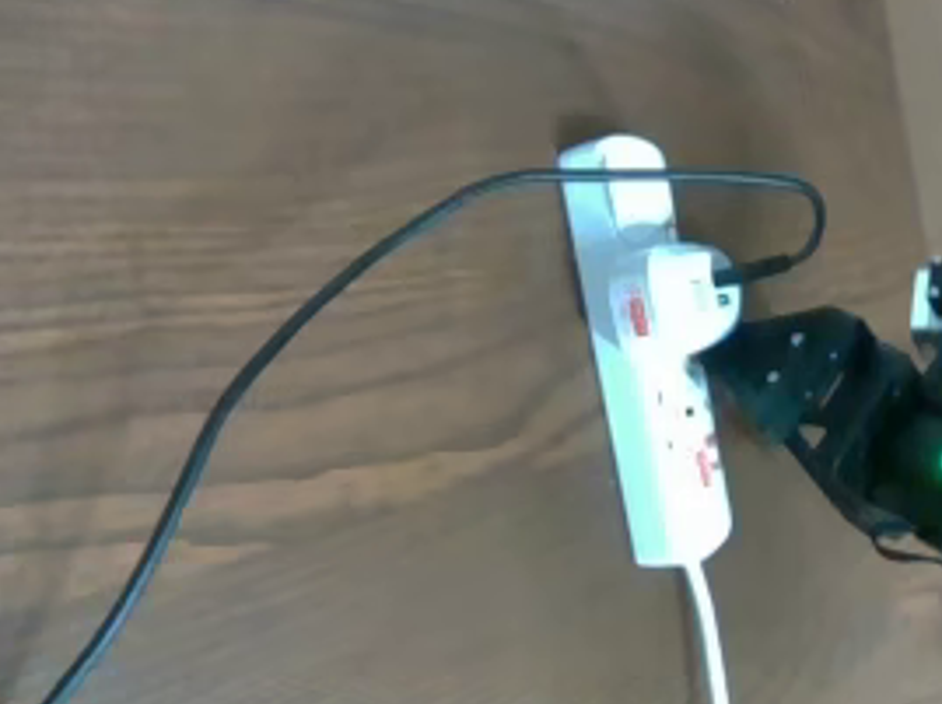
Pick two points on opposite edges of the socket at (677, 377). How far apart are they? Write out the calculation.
Actual size ≈ 18.2 cm
Opposite edges: (640, 183), (711, 551)
Apparent size = √((711 - 640)² + (551 - 183)²) = 375 px
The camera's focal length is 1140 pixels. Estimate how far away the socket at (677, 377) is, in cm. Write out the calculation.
Depth = focal length × actual size / apparent size = 1140 × 18.2 / 375 = 55.3 cm
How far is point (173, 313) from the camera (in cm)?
37.4
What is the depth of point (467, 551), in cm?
46.6
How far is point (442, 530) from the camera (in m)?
0.46
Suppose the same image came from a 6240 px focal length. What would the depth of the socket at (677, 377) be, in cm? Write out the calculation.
Depth = focal length × actual size / apparent size = 6240 × 18.2 / 375 = 302.8 cm
